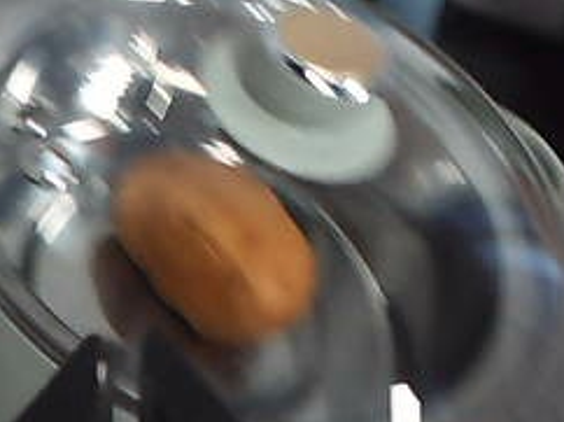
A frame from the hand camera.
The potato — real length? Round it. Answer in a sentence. It measures roughly 9 cm.
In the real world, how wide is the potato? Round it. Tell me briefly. Around 6 cm across.
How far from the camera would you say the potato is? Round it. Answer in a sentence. I'd estimate 40 cm.
